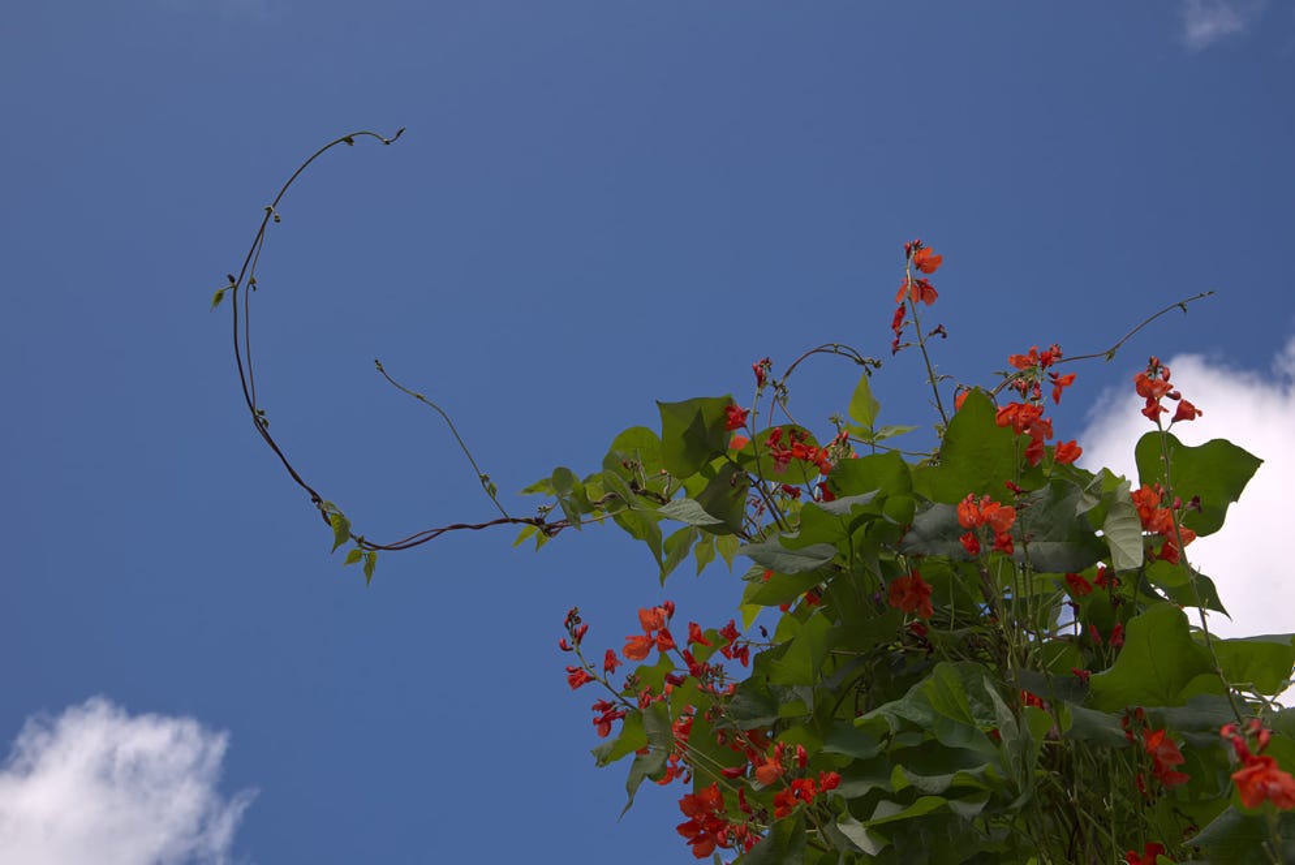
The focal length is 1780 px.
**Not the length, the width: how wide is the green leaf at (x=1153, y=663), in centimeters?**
approximately 7.9 centimeters

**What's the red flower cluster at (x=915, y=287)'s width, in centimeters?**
approximately 3.1 centimeters

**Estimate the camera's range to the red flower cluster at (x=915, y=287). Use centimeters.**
approximately 138.3 centimeters

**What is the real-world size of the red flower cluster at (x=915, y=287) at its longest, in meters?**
approximately 0.086 meters

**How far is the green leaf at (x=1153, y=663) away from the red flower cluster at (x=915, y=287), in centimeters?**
approximately 35.7 centimeters

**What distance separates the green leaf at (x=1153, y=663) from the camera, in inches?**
approximately 46.6 inches

